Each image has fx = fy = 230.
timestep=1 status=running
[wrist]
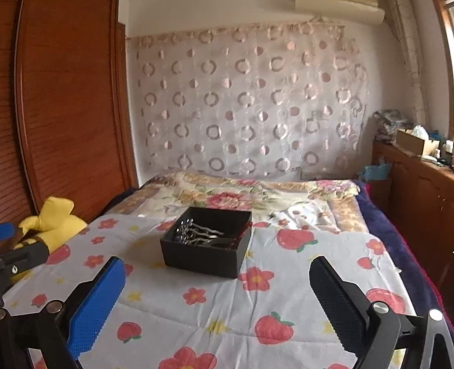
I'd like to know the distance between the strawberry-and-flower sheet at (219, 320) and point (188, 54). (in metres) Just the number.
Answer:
2.21
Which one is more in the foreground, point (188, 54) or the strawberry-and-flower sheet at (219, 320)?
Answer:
strawberry-and-flower sheet at (219, 320)
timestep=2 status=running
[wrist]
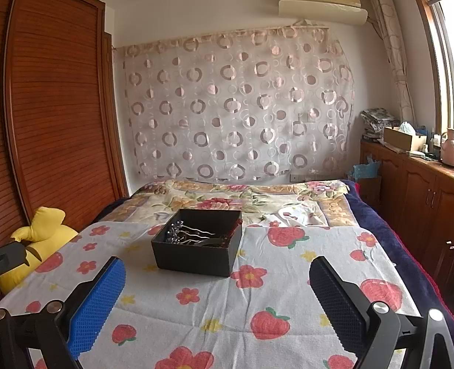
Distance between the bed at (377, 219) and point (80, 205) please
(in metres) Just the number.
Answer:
1.52
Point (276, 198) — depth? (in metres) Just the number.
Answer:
1.27
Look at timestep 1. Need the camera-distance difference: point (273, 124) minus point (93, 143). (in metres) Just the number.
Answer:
0.95
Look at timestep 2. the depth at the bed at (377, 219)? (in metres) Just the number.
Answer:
0.93
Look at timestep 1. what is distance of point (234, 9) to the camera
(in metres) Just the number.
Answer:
1.69
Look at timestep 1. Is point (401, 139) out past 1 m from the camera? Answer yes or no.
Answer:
yes
